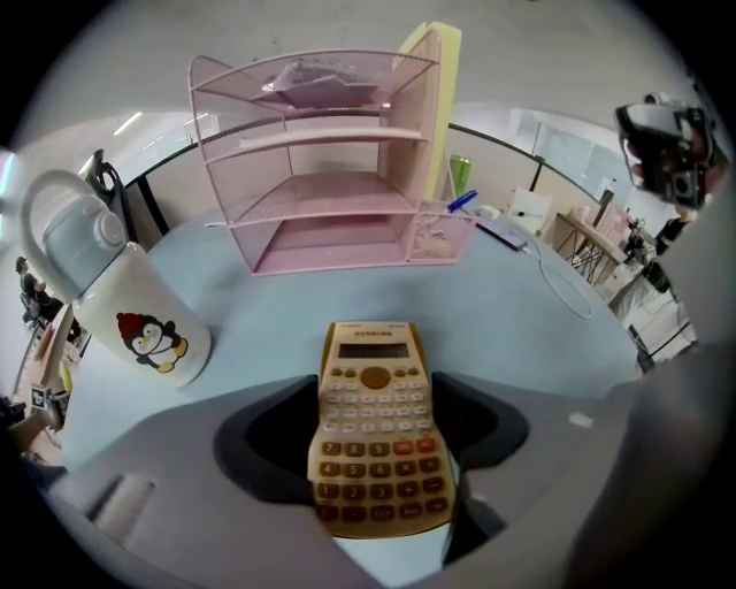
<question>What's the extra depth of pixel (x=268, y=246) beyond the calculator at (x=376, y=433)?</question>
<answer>20.8 centimeters</answer>
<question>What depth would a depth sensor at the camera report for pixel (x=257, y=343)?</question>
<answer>15.9 centimeters</answer>
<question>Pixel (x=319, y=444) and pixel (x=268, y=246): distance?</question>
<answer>30.6 centimeters</answer>
